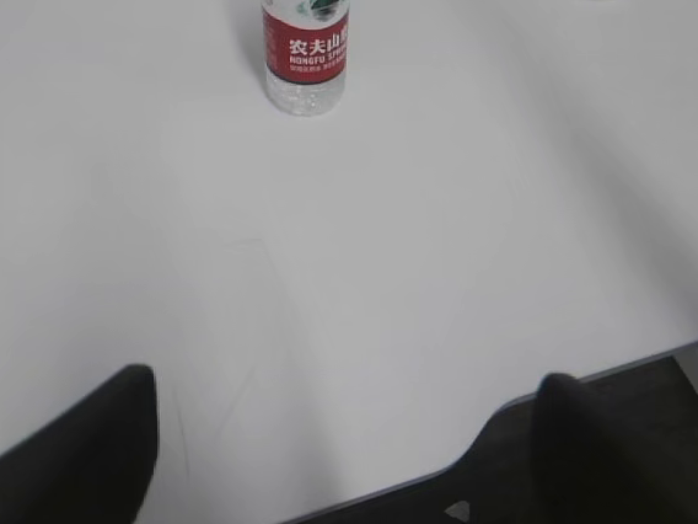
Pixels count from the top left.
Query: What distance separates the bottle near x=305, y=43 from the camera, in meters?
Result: 0.418 meters from the camera.
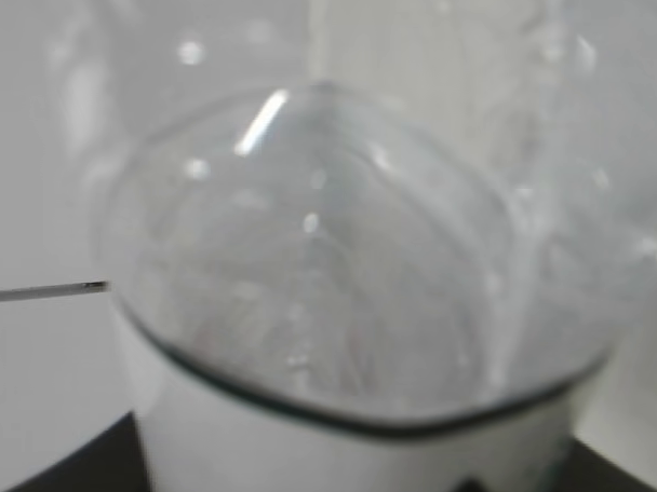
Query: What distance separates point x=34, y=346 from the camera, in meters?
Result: 0.365 meters from the camera.
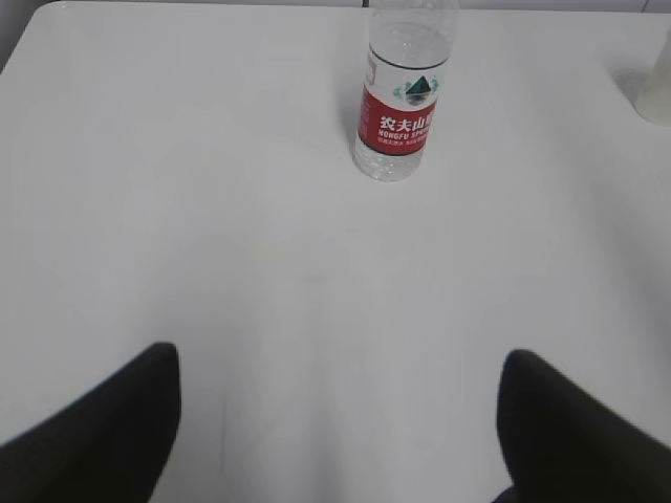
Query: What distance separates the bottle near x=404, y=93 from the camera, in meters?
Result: 0.398 meters from the camera.
